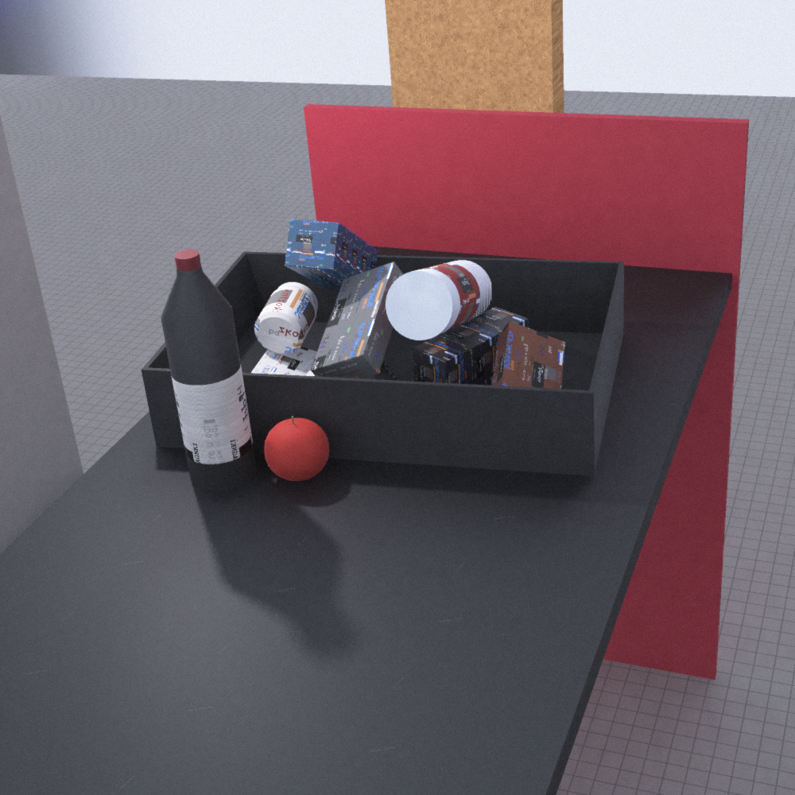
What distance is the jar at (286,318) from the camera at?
About 1.80 m.

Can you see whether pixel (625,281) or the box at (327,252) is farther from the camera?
Pixel (625,281).

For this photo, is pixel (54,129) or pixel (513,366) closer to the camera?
Pixel (513,366).

